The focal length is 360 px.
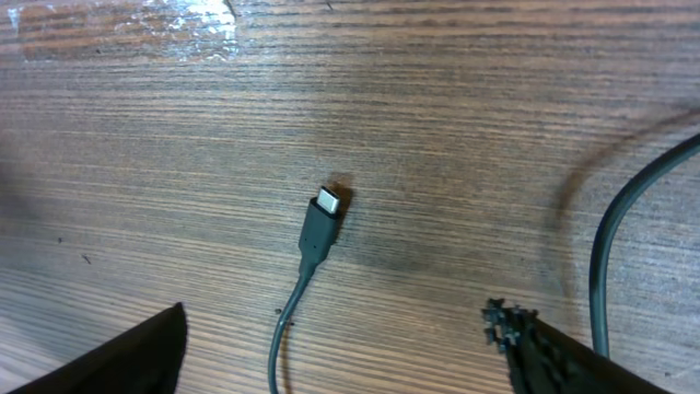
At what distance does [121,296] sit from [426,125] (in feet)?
0.62

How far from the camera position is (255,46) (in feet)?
0.35

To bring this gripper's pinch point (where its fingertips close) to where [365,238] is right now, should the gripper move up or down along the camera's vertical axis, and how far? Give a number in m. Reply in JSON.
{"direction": "up", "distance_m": 0.019}

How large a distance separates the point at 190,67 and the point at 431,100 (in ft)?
0.26

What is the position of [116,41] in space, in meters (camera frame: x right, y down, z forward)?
(-0.079, -0.053, 0.120)

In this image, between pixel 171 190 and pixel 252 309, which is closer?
pixel 171 190

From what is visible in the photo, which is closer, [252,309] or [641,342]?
[641,342]

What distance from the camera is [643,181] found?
0.09m

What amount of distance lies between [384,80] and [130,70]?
9.1cm

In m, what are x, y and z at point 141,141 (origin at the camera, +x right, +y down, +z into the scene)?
(-0.080, -0.021, 0.138)

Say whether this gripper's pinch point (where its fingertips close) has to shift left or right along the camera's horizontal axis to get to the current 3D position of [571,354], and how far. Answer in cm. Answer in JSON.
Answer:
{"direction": "right", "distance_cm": 4.4}

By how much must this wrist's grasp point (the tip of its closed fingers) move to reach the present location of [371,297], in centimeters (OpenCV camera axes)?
(1.0, 0.6, 4.9)

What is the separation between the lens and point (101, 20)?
4.65 inches

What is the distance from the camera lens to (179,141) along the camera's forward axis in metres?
0.13

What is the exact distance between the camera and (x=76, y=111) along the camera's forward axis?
14.0 centimetres

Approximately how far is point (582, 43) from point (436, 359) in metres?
0.13

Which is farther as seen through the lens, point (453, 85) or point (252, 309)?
point (252, 309)

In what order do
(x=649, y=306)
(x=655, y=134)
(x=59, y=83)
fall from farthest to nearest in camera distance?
(x=59, y=83) > (x=649, y=306) > (x=655, y=134)

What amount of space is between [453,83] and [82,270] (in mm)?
211

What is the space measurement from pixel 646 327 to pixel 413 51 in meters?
0.12

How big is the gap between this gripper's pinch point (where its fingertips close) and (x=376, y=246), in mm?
42

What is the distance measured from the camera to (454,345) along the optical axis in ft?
0.47

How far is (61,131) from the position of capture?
147 millimetres

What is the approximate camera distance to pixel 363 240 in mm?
132

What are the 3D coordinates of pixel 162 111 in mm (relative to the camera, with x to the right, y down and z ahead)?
(-67, -31, 128)

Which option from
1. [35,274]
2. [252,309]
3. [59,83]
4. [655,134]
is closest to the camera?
[655,134]

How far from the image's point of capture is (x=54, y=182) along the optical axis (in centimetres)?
16.4
